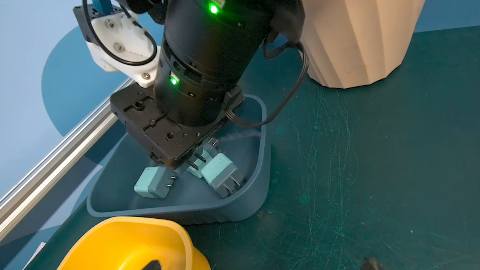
Query: Would the ribbed beige pot at <355, 16> sit on the left once the photo is rotated through 180 degrees?
Result: yes
Query: Should the operator aim the camera further right or left to frame the yellow bin at <117, 231> in the middle?
Result: left
